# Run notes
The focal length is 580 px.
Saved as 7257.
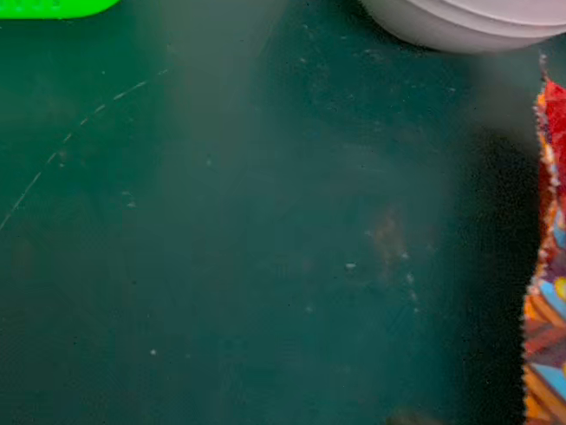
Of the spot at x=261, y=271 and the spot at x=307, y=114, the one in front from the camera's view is the spot at x=261, y=271.
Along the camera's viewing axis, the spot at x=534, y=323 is 20.5 centimeters out.
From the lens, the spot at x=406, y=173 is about 24.8 centimeters away.
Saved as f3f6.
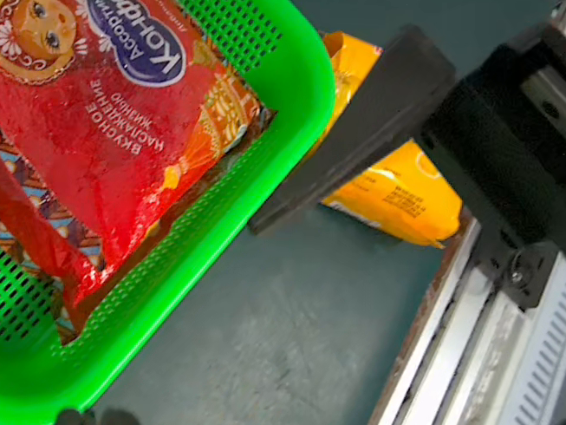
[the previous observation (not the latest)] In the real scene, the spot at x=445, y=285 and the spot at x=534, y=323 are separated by 3.2 centimeters, point to point.
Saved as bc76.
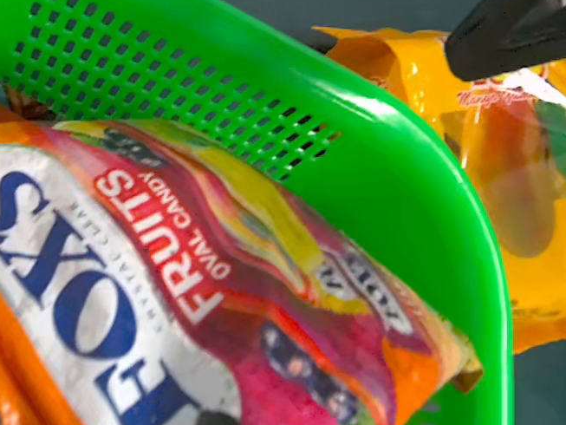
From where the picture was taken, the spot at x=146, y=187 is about 16.8 centimeters away.
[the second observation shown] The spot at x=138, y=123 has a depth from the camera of 39.9 centimeters.
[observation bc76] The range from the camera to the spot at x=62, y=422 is 12.5 centimeters.
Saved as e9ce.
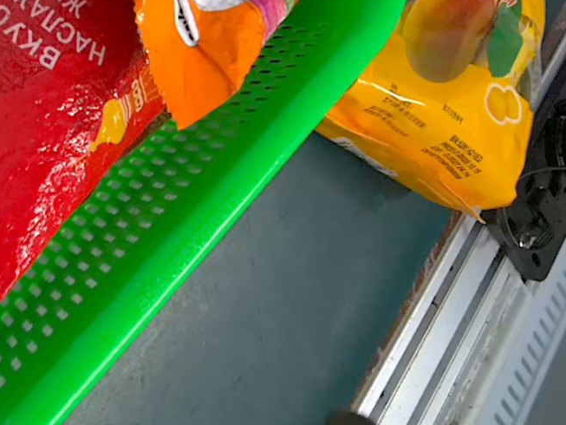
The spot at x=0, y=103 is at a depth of 16.6 centimeters.
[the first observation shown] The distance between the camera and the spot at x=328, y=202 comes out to 23.1 centimeters.
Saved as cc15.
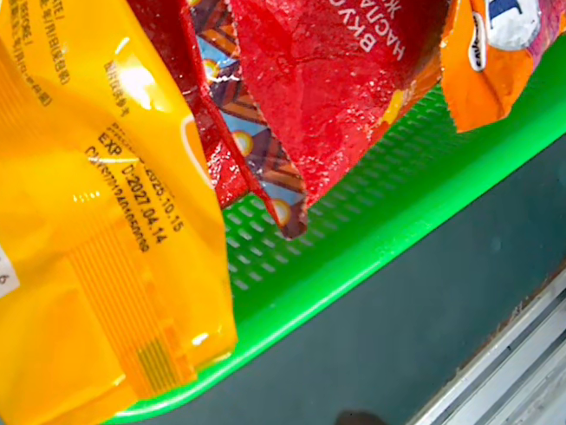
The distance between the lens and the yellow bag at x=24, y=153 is 12.3 centimeters.
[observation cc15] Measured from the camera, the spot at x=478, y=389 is 51.3 centimeters away.
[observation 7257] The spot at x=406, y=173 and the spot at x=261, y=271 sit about 7.4 centimeters from each other.
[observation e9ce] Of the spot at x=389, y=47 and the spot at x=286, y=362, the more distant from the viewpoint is the spot at x=286, y=362.
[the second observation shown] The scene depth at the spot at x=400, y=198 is 53.6 centimeters.
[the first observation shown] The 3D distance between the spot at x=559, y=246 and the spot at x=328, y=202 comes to 6.8 centimeters.
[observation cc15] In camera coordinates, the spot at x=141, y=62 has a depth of 13.9 centimeters.
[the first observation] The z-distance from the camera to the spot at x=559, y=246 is 21.7 centimeters.
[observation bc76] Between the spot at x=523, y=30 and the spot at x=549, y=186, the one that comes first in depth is the spot at x=523, y=30.
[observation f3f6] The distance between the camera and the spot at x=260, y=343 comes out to 51.8 centimeters.
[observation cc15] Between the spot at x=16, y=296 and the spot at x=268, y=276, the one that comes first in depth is the spot at x=16, y=296.
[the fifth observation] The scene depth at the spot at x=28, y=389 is 13.9 centimeters.
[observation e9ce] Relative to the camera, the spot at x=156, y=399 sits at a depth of 31.7 centimeters.
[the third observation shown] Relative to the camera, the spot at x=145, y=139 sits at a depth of 19.2 centimeters.
